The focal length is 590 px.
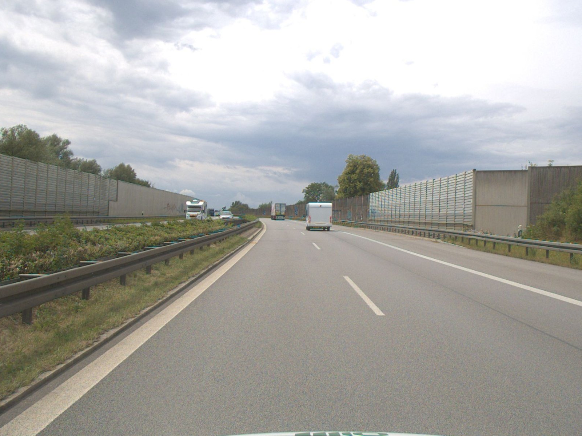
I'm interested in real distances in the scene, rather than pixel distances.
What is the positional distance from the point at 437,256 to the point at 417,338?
1644cm

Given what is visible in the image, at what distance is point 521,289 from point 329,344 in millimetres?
7456

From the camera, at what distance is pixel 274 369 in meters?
6.02

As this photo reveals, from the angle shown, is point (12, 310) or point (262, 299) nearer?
point (12, 310)

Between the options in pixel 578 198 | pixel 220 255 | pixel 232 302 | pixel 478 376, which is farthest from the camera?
pixel 578 198

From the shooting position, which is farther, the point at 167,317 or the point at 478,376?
the point at 167,317

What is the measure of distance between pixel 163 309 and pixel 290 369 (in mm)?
4286

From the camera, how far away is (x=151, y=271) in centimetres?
1317

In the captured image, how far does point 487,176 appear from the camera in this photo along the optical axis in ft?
114

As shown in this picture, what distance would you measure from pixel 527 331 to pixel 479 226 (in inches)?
1102

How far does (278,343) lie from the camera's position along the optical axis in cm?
721

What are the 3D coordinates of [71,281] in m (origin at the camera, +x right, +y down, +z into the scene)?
(-2.78, 0.77, 7.54)

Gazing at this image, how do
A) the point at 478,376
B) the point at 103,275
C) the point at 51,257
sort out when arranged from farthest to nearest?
the point at 103,275
the point at 51,257
the point at 478,376

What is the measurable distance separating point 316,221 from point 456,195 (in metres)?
19.1

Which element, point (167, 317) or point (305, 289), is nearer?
point (167, 317)

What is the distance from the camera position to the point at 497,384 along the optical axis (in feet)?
18.0

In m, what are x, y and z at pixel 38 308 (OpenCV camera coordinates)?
(-3.28, 1.13, 7.76)

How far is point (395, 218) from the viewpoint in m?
59.0

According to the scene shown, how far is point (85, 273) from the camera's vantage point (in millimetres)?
7842

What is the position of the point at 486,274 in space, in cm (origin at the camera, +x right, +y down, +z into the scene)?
(547, 150, 1622)

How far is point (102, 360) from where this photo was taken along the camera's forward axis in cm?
630

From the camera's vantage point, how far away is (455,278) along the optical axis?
15077 mm

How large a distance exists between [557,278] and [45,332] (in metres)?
12.9
